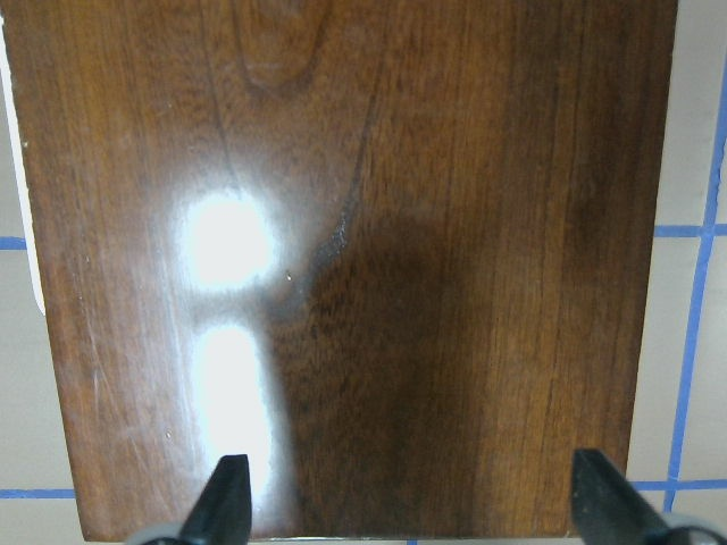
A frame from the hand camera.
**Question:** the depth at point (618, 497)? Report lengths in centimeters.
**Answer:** ~11.9 cm

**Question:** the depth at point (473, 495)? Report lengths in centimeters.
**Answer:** ~28.1 cm

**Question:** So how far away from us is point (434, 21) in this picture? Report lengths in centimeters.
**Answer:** ~22.3 cm

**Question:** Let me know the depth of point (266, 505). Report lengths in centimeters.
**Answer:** ~28.2 cm

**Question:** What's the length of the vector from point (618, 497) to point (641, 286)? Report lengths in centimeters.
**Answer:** ~16.2 cm

